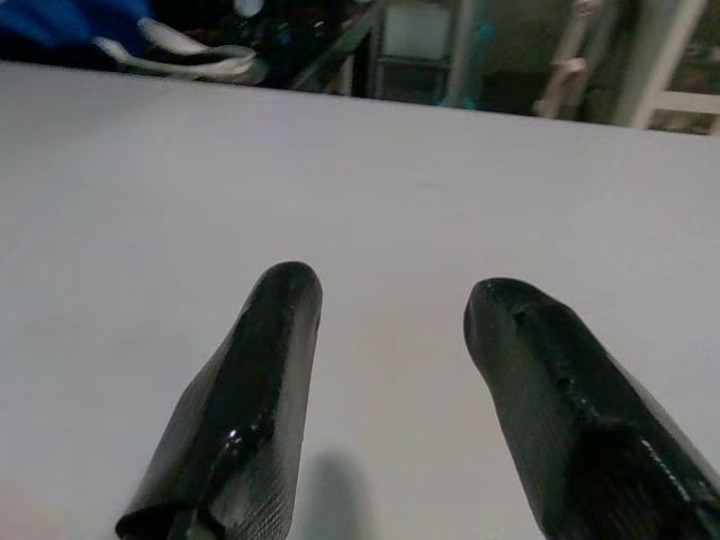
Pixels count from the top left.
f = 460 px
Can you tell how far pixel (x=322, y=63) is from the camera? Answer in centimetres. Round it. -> Approximately 85 cm.
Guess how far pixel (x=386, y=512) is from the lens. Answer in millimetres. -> Its depth is about 144 mm.
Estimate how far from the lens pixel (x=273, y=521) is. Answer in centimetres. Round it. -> It's roughly 7 cm from the lens.
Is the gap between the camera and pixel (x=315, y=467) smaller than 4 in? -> no
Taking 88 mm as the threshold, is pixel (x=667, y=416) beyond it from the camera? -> no
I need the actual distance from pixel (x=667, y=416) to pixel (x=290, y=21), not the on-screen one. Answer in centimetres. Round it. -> Approximately 95 cm.
